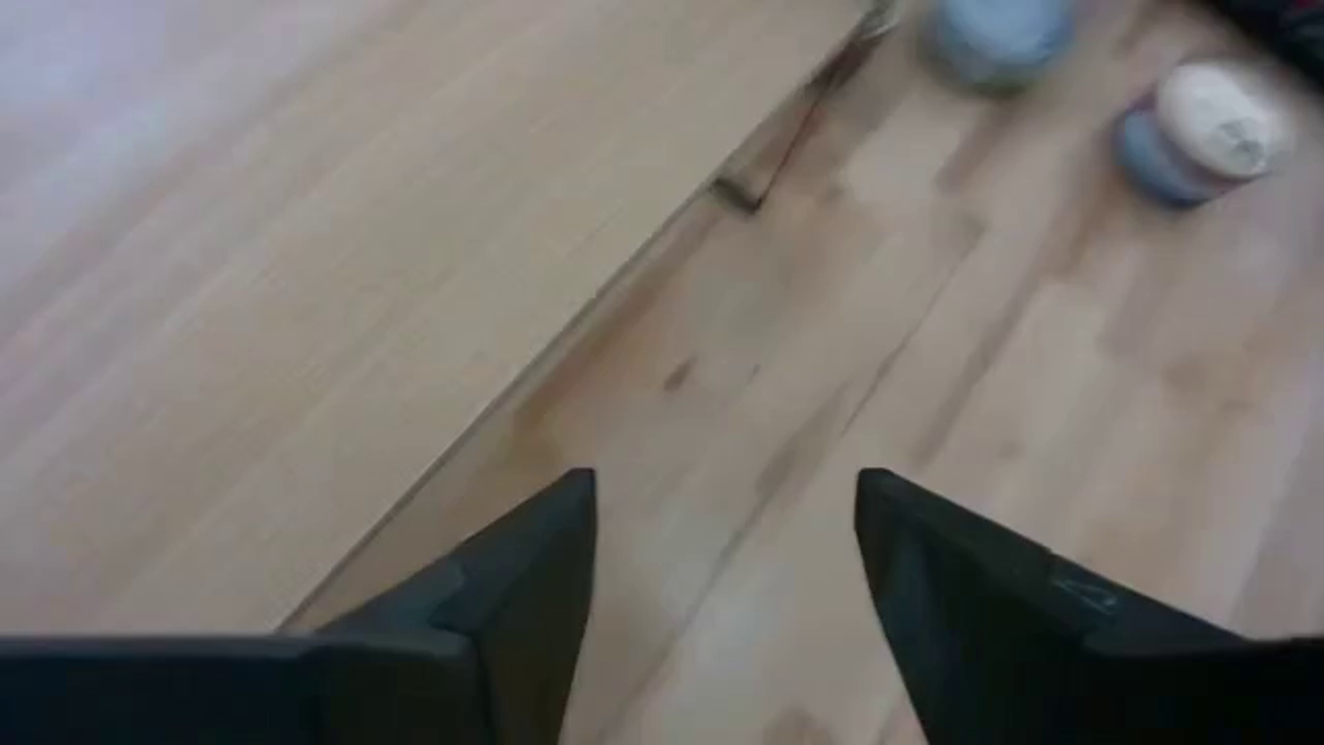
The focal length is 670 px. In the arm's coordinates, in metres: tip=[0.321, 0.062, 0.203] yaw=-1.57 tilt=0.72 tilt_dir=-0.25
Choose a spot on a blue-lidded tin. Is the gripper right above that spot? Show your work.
Blue-lidded tin: at (1000, 38)
Where the gripper would land: (660, 537)
Offset right in the picture ≈ 0.234 m
Offset up in the picture ≈ 0.318 m
Picture right, in the arm's axes = (cos(yaw), sin(yaw)) = (cos(-1.57), sin(-1.57)) = (0.001, -1.000)
Picture up, in the arm's axes = (-sin(yaw), cos(yaw)) = (1.000, 0.001)
Move = offset right * picture right + offset up * picture up = 0.234 * (0.001, -1.000) + 0.318 * (1.000, 0.001) = (0.318, -0.234) m
Goal = tip + move = (0.321, 0.062) + (0.318, -0.234) = (0.639, -0.172) m
Distance to move = sqrt(0.318^2 + (-0.234)^2) = 0.395 m
Lined up (within 0.02 m)? 0.395 >= 0.02, so no
